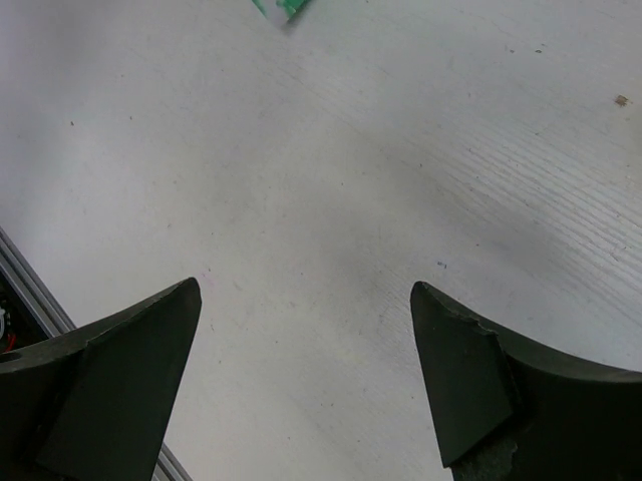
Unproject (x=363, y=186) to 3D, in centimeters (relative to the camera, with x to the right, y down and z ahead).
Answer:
(3.2, -4.5, 29.8)

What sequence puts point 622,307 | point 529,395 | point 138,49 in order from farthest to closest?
point 138,49, point 622,307, point 529,395

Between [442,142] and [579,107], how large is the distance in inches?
3.16

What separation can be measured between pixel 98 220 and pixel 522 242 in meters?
0.438

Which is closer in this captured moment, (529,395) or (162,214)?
(529,395)

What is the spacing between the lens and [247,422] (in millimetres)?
369

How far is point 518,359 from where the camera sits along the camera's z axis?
78 millimetres

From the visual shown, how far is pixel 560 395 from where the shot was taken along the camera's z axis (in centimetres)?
6.0

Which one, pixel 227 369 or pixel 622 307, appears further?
pixel 227 369

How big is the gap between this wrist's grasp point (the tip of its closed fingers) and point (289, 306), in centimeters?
19.2

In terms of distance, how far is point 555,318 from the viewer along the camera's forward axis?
0.245 meters

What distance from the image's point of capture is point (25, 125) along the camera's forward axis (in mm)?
512

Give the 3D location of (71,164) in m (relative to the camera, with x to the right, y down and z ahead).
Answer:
(-0.302, -0.099, 0.470)

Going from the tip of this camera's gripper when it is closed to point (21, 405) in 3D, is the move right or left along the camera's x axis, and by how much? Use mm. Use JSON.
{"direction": "left", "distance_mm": 40}

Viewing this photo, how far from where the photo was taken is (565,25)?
0.758 ft

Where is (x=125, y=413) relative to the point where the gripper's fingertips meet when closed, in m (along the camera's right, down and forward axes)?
(-0.040, 0.023, -0.057)

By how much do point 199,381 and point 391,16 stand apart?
36.6 centimetres

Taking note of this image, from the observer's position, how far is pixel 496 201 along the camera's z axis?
0.839 ft

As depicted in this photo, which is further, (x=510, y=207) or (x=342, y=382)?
(x=342, y=382)

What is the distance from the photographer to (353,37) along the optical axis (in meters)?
0.293

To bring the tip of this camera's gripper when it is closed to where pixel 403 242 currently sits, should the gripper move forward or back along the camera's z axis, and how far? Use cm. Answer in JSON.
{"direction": "forward", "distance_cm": 13.7}

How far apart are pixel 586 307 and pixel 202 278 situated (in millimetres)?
313

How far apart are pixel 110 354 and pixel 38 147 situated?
545 mm

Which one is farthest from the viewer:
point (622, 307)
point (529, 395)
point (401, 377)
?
point (401, 377)

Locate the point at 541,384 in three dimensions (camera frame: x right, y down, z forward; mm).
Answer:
(37, 23, 66)

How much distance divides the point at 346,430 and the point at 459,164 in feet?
0.739

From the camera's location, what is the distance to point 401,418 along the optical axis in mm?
297
